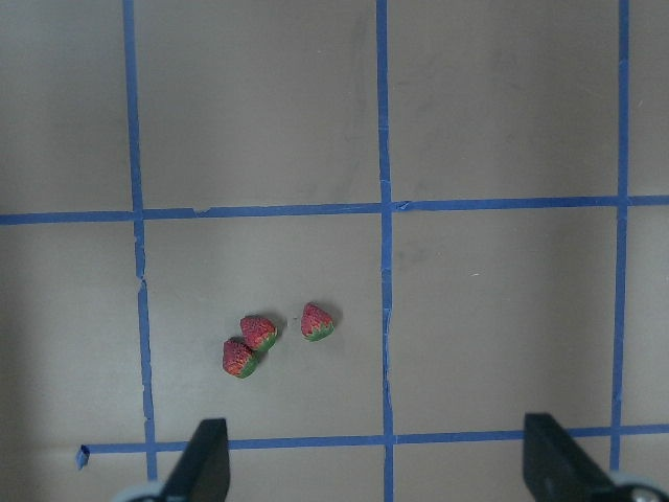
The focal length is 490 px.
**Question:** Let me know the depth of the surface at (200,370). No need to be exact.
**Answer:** 19 inches.

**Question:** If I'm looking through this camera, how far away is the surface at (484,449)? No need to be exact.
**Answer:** Close to 20 inches.

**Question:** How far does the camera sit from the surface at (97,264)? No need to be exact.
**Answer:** It's 19 inches away.

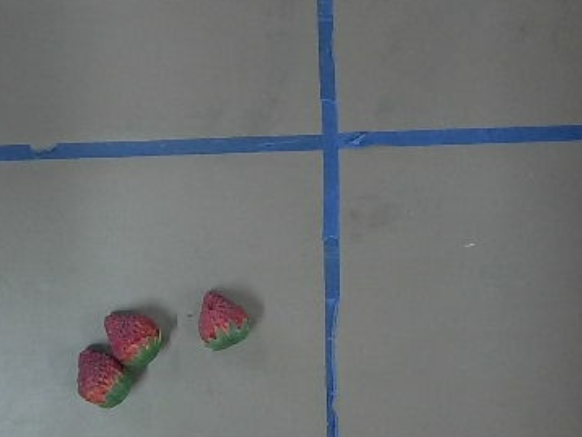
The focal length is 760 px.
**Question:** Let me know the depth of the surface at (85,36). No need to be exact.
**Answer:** 18 inches.

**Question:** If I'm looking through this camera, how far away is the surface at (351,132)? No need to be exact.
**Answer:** Close to 19 inches.

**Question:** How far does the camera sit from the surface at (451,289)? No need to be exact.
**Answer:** It's 20 inches away.

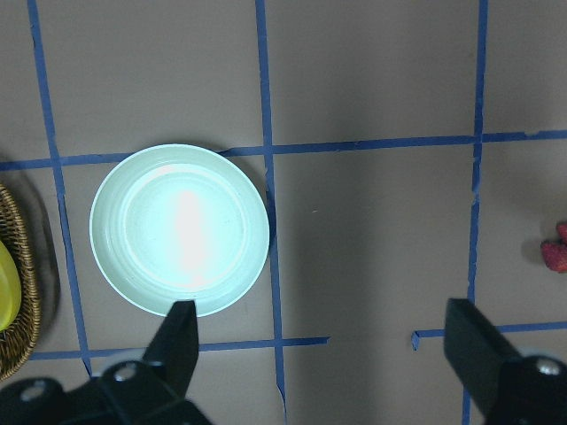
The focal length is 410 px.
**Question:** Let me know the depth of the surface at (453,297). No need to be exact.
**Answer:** 20 inches.

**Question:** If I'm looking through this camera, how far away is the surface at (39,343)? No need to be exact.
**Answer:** Close to 20 inches.

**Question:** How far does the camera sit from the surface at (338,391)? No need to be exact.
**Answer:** It's 21 inches away.

